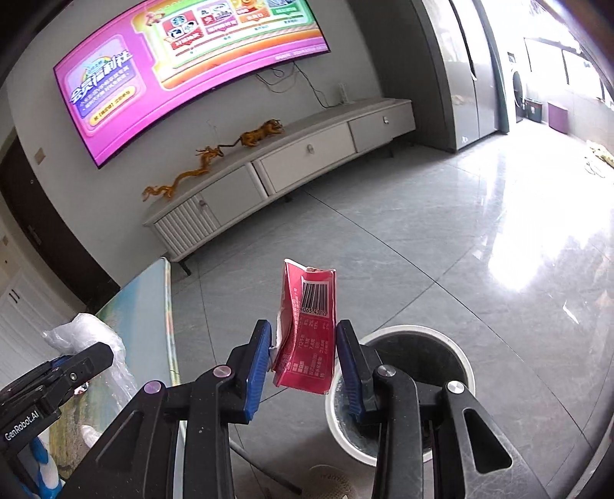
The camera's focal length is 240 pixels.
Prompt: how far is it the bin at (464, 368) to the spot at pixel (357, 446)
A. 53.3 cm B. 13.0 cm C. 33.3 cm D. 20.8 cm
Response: D. 20.8 cm

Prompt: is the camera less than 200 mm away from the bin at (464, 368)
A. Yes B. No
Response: B. No

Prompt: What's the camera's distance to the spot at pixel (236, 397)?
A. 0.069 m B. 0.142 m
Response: A. 0.069 m

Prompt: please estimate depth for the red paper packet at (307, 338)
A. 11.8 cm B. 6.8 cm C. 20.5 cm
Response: A. 11.8 cm

